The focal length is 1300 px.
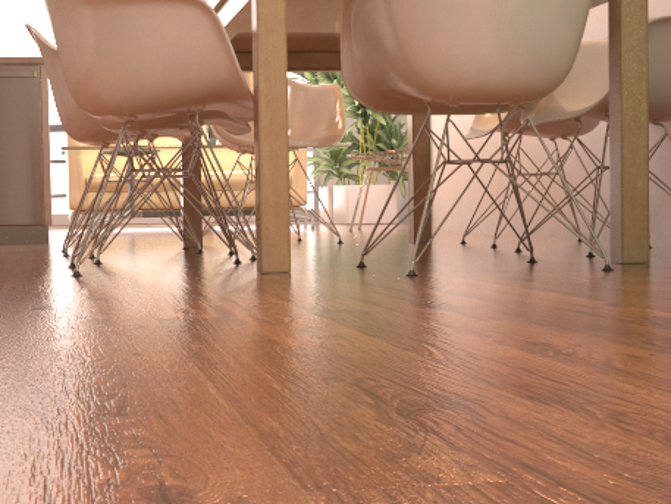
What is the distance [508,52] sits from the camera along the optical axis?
3048 mm

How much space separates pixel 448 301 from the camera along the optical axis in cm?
222

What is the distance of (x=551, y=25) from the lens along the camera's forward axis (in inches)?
121

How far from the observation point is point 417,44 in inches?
121

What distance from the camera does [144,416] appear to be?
3.46 ft

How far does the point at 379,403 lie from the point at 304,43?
3.97m

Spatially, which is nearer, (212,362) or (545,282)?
(212,362)

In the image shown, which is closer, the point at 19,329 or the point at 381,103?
the point at 19,329

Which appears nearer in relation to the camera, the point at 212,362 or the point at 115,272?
the point at 212,362

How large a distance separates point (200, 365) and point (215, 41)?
1.99 metres

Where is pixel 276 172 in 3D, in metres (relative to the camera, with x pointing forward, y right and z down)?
(3.22, -0.15, -0.20)

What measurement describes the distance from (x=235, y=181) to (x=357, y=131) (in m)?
1.46

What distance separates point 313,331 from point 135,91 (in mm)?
1702

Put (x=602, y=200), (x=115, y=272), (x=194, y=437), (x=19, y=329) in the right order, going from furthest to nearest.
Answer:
(x=602, y=200)
(x=115, y=272)
(x=19, y=329)
(x=194, y=437)

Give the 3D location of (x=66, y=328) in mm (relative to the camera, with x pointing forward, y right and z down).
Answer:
(1834, -385, 109)

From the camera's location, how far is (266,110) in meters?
3.21

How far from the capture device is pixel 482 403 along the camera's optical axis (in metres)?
1.11

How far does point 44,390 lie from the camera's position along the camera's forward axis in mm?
1213

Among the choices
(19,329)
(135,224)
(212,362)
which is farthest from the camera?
(135,224)

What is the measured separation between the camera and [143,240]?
6.62 m

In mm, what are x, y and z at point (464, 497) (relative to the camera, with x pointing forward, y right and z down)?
(756, 74, 142)

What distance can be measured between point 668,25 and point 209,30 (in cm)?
145

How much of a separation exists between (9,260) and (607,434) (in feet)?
11.7
